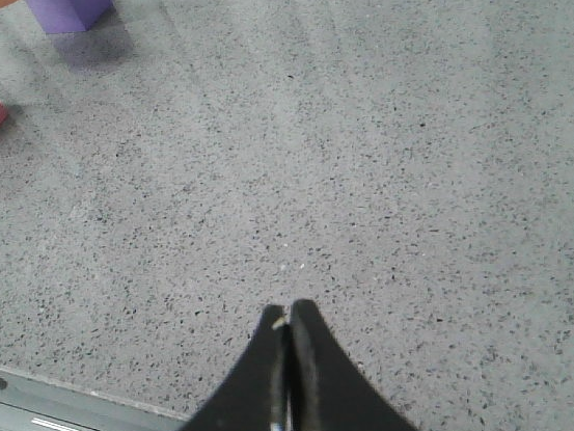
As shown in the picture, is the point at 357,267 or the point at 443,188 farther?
the point at 443,188

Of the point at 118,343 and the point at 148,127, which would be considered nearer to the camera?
the point at 118,343

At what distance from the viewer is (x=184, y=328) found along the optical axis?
286 millimetres

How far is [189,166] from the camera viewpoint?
374 millimetres

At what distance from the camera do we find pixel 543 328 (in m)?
0.24

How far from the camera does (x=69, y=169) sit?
40.7 cm

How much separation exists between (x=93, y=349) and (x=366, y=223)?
171mm

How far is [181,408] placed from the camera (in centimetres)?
25.6

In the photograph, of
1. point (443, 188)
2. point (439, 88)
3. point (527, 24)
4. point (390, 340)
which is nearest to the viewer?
point (390, 340)

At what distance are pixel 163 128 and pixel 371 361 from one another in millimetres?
258

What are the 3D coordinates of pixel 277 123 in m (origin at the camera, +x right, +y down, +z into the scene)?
(-0.007, -0.070, 0.383)

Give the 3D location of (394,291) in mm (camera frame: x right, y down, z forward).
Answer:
(57, 40, 269)

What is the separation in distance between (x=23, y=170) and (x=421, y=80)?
0.32 metres

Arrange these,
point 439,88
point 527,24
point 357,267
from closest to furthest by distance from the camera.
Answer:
point 357,267
point 439,88
point 527,24

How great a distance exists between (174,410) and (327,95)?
24.7cm

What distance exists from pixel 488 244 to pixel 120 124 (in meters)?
0.31

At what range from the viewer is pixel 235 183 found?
1.154 ft

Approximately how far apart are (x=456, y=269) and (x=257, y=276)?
0.11 meters

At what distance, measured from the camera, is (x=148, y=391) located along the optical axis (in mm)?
267

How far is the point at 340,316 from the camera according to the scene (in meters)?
0.27

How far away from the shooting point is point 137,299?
307 millimetres

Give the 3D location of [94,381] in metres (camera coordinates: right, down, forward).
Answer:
(-0.103, 0.089, 0.278)
